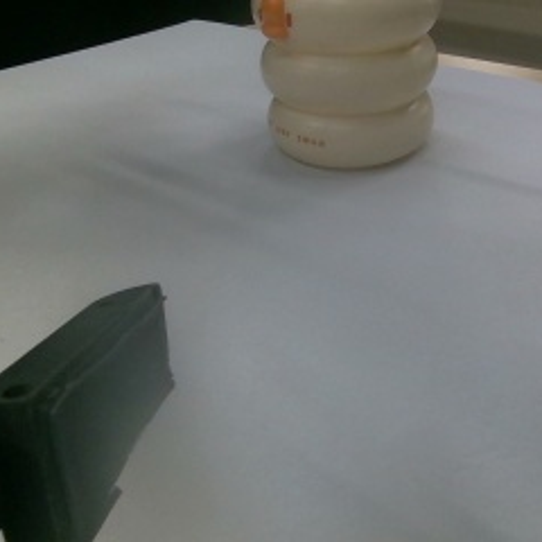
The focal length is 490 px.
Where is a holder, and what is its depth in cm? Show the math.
Pixel: (351, 91)
Endpoints: (267, 84), (427, 84)
Span in the image = 427 - 267 = 160 px
True span ≈ 8.9 cm
Distance from the camera = focal length · true span / span in the image = 490 · 8.9 / 160 = 27.3 cm
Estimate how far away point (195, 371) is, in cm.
17.5
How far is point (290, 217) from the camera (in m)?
0.251
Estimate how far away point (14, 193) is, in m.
0.286
